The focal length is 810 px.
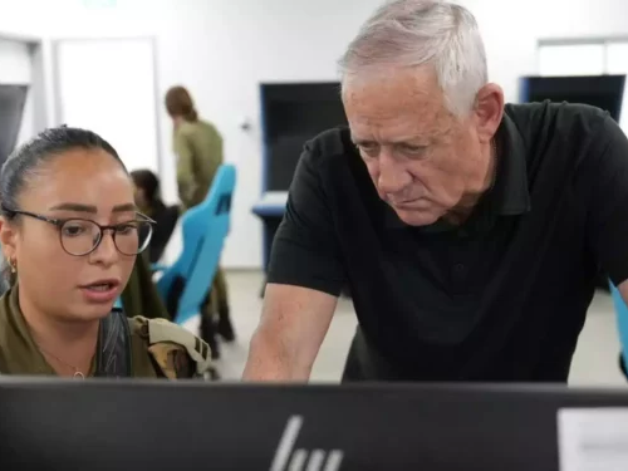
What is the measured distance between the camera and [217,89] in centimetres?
693

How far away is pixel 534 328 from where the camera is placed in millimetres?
1244

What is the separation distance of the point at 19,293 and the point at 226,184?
2.38 meters

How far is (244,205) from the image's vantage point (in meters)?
7.12

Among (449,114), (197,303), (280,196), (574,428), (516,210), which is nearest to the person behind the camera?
(574,428)

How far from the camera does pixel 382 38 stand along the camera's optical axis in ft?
3.17

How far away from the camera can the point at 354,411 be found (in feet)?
1.64

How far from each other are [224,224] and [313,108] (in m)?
2.24

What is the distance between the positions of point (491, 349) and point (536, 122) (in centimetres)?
35

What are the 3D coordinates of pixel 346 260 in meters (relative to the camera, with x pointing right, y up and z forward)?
(0.05, -0.04, 1.25)

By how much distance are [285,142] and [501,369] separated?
455cm

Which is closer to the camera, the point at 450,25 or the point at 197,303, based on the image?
the point at 450,25

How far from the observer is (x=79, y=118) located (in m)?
7.23

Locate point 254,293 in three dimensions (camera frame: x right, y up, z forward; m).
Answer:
(-0.46, -0.45, 6.28)

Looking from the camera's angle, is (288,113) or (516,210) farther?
(288,113)

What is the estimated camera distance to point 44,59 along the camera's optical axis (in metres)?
7.04

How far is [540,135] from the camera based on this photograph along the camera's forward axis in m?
1.24

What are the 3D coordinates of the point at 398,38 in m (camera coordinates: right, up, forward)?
(0.10, 0.23, 0.96)

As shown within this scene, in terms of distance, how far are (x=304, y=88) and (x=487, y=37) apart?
6.40ft

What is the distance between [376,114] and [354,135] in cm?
5

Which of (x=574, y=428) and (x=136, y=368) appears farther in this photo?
(x=136, y=368)

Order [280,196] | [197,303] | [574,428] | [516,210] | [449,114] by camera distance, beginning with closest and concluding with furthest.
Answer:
1. [574,428]
2. [449,114]
3. [516,210]
4. [197,303]
5. [280,196]

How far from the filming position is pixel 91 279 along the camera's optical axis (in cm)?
114
